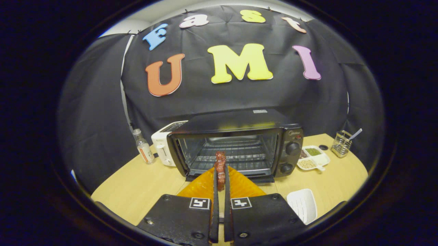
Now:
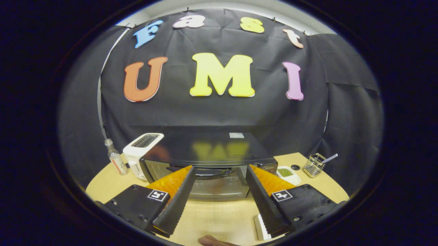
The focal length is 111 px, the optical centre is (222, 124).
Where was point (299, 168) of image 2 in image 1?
[327, 148]
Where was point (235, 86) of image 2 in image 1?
[253, 70]
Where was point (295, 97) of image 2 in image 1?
[312, 76]
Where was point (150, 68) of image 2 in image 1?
[170, 65]
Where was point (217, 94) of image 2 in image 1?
[237, 79]
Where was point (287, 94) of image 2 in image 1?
[305, 74]
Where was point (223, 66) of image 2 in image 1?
[238, 54]
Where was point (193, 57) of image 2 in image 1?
[208, 50]
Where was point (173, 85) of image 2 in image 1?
[195, 76]
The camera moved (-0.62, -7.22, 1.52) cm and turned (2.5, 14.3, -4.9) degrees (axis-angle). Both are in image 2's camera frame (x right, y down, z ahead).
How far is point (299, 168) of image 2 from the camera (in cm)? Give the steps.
In image 1: (327, 148)
Lens distortion: too large to triangulate
Depth ≈ 40.3 cm
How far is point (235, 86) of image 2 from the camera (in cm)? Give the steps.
In image 1: (253, 70)
Lens distortion: too large to triangulate
Depth ≈ 56.3 cm
